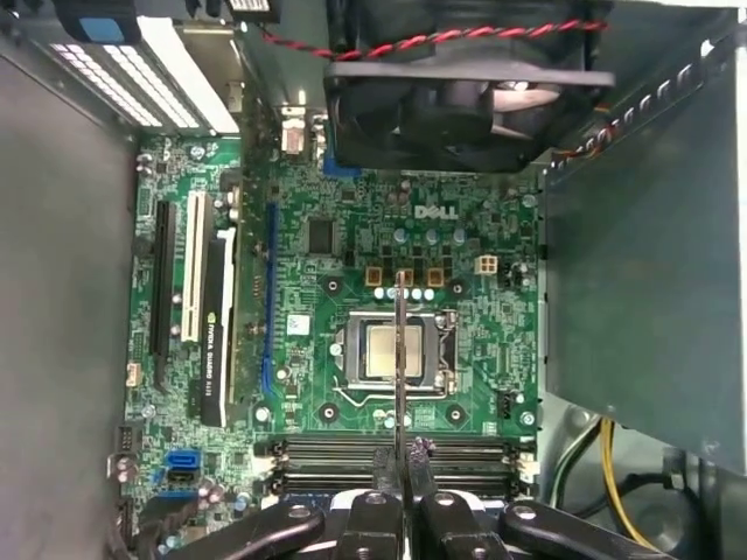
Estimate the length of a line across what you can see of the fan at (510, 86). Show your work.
Actual span ≈ 8.9 cm
Endpoints: (325, 86), (611, 86)
Span in pixels = 611 − 325 = 286 px
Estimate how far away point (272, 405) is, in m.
0.273
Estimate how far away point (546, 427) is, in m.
0.288
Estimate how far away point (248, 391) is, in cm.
22.7
